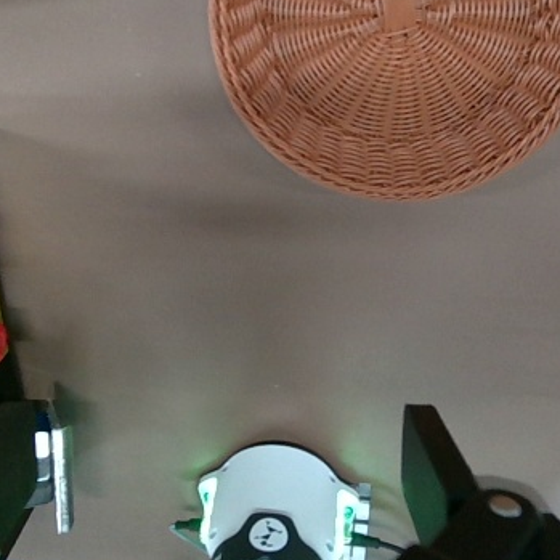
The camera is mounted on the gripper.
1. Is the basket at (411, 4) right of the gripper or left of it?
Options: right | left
right
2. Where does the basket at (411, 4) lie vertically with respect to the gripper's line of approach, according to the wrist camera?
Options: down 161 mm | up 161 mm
up 161 mm
